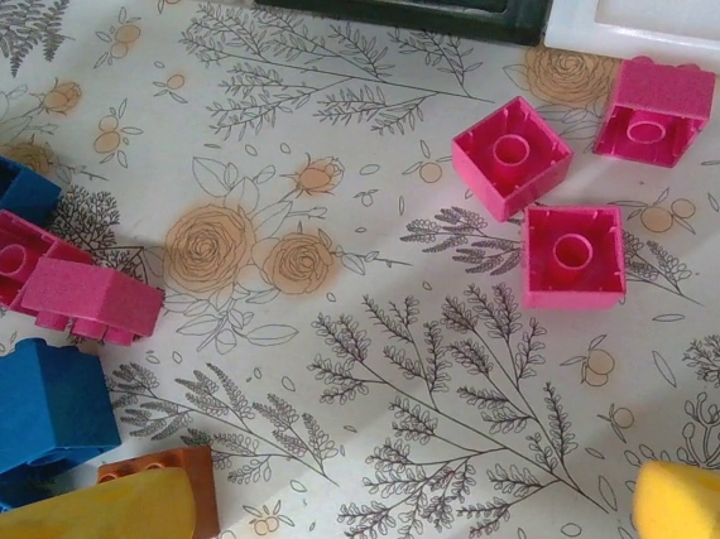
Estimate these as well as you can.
In this photo, which edge of the blue brick at pixel 29,196 faces toward the pink lego at pixel 509,158: left or right?
Answer:
Right
If I want a cropped picture showing the blue brick at pixel 29,196 without the pink lego at pixel 509,158, should I cut from the right or left side?
Answer:
Right
